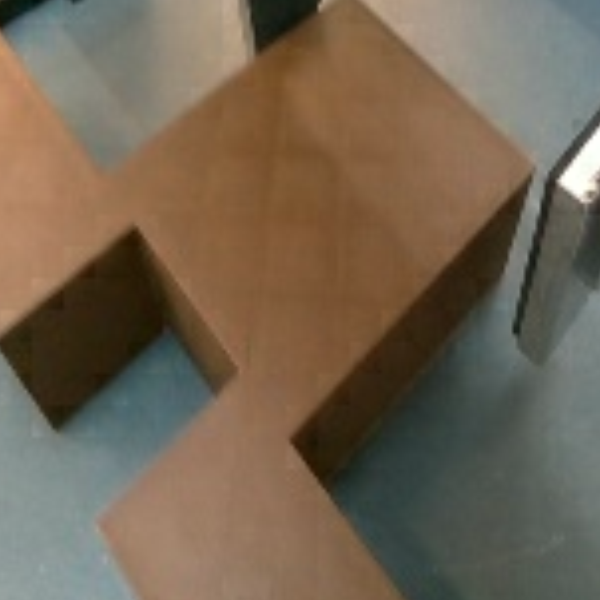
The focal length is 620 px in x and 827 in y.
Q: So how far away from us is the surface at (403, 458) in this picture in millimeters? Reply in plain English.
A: The camera is separated from the surface at (403, 458) by 136 mm.
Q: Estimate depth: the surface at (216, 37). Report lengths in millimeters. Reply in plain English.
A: Looking through the camera, the surface at (216, 37) is about 194 mm away.
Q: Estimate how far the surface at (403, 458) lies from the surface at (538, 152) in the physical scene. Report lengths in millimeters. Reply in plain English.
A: The distance of the surface at (538, 152) from the surface at (403, 458) is about 81 mm.
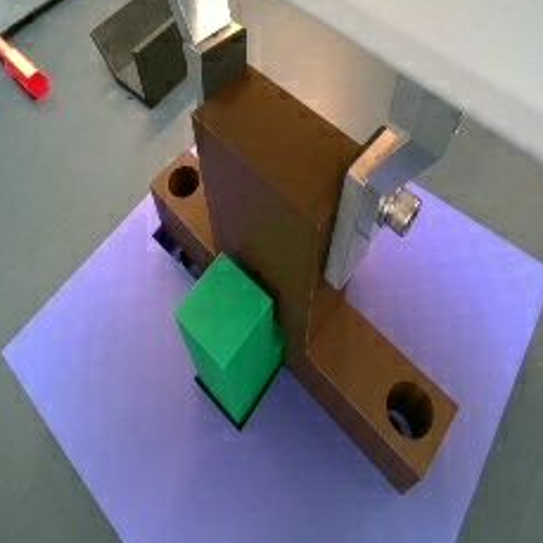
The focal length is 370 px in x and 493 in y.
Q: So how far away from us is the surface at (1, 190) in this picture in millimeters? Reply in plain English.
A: The camera is separated from the surface at (1, 190) by 337 mm.
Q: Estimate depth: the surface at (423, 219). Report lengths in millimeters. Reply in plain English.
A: Looking through the camera, the surface at (423, 219) is about 239 mm away.
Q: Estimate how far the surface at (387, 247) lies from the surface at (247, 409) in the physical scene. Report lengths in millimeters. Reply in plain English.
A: The distance of the surface at (247, 409) from the surface at (387, 247) is about 113 mm.
